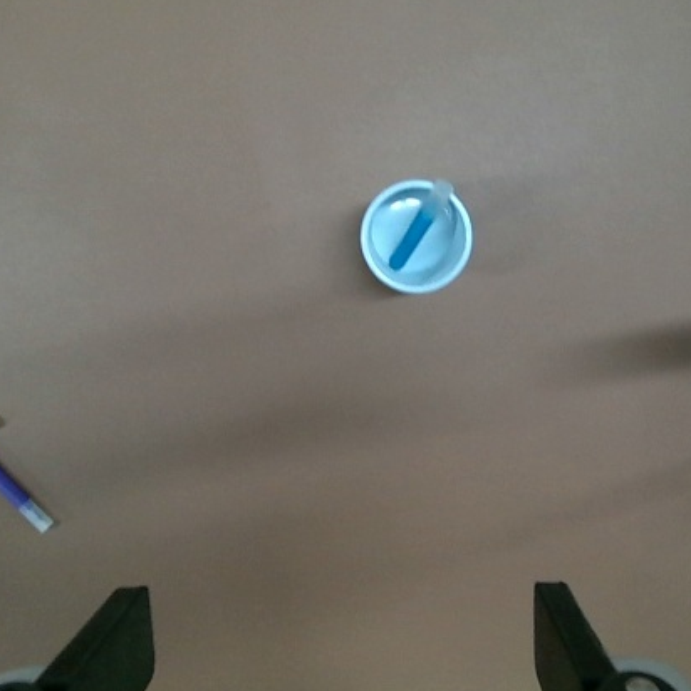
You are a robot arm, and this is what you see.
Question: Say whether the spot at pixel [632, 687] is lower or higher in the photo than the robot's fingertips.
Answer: lower

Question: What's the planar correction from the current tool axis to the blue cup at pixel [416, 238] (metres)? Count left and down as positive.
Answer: (-0.042, -0.117)

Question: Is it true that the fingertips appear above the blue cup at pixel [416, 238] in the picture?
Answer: no

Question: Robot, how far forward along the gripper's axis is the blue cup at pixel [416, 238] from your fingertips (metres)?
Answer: 0.431

